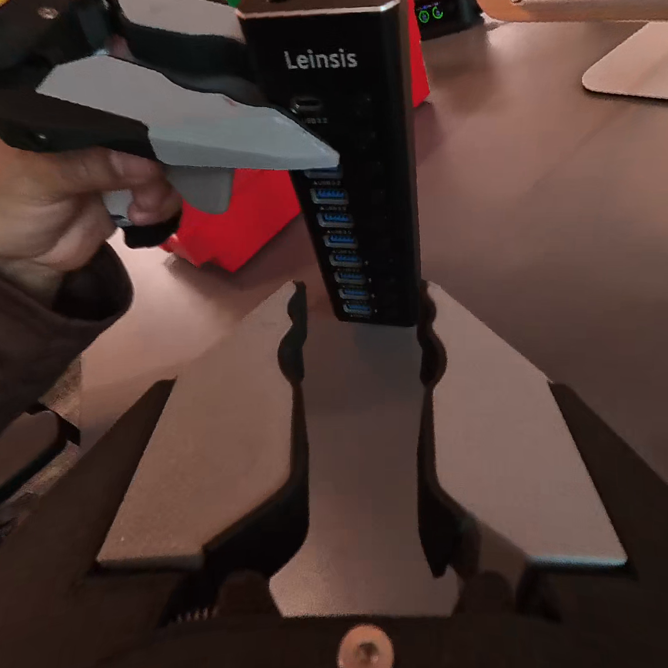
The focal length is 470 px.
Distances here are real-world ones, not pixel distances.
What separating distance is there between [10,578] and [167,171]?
0.172m

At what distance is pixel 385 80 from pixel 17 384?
0.824ft

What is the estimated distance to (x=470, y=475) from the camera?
0.073 meters

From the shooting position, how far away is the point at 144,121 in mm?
161

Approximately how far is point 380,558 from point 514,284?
157 mm

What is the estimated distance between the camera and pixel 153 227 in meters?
0.264

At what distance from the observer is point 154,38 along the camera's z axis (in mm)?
184

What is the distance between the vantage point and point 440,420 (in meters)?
0.084

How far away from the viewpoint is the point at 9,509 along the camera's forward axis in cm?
146.7

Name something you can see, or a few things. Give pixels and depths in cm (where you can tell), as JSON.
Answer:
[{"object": "green display", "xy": [438, 10], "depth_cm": 53.5}, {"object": "red box", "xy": [239, 217]}, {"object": "hub", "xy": [370, 230], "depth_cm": 20.5}]

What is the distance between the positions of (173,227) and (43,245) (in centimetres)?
6.4

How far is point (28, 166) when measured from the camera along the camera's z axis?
0.199m

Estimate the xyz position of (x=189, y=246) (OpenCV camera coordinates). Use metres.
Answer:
(-0.106, -0.066, 0.362)

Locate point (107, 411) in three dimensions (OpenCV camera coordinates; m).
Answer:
(-0.159, 0.054, 0.349)

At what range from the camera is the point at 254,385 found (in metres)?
0.094
